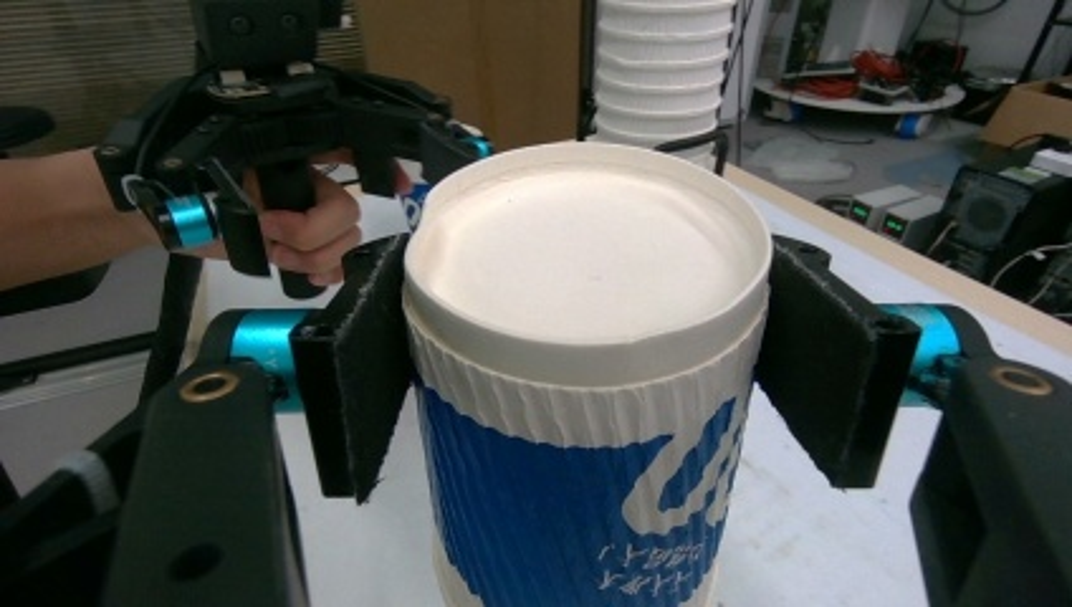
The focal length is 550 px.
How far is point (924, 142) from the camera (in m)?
2.414
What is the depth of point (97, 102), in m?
2.118
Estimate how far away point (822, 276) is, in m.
0.086
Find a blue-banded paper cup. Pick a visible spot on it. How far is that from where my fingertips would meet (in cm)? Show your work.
Where the fingertips would meet: at (579, 344), depth ≈ 11.2 cm
Blue-banded paper cup: at (590, 251), depth ≈ 8.8 cm
Forward = object depth - fingertip depth = 8.8 - 11.2 = -2.4 cm
Right of the fingertips ≈ 0.0 cm
Down from the fingertips ≈ -1.7 cm
Distance = √(forward² + right² + down²) = √((-2.4)² + 0.0² + (-1.7)²) = 2.9 cm
